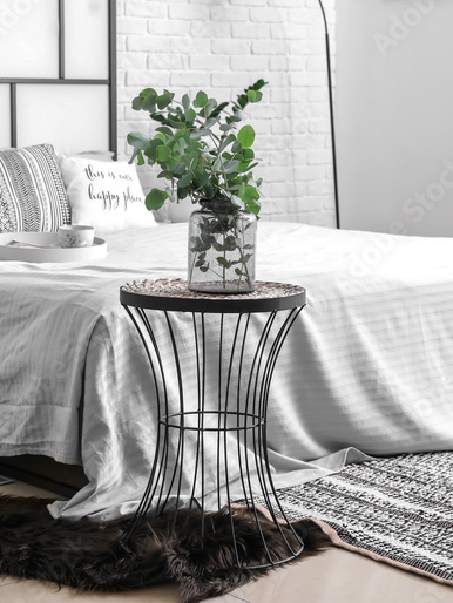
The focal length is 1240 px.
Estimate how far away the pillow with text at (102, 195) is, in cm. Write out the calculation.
Edges: (61, 158), (156, 225)
Actual size ~ 44.4 cm
Size in the image = sqrt((156 - 61)**2 + (225 - 158)**2) = 116 px
Depth = focal length * actual size / size in the image = 1240 * 44.4 / 116 = 474.6 cm
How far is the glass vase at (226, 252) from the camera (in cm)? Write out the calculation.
Edges: (222, 200), (222, 293)
Actual size ~ 18.9 cm
Size in the image = 293 - 200 = 93 px
Depth = focal length * actual size / size in the image = 1240 * 18.9 / 93 = 252.0 cm
